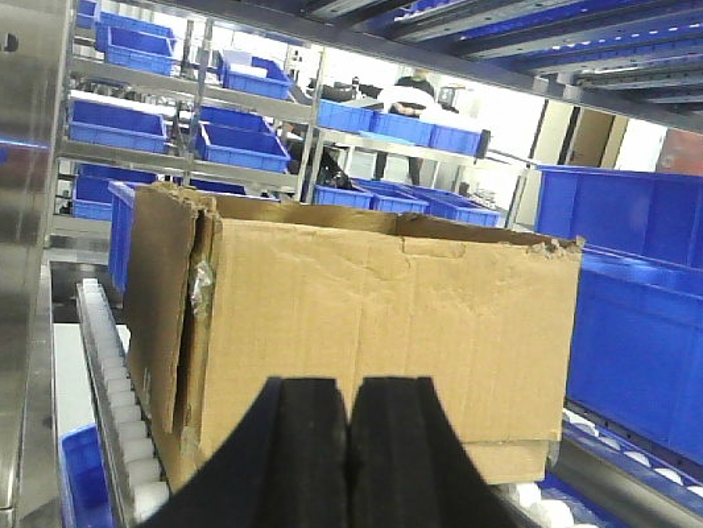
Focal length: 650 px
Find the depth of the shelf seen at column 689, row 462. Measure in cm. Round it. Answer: 69 cm
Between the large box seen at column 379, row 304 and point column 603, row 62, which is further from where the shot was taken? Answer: Point column 603, row 62
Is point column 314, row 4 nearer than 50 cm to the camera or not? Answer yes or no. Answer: No
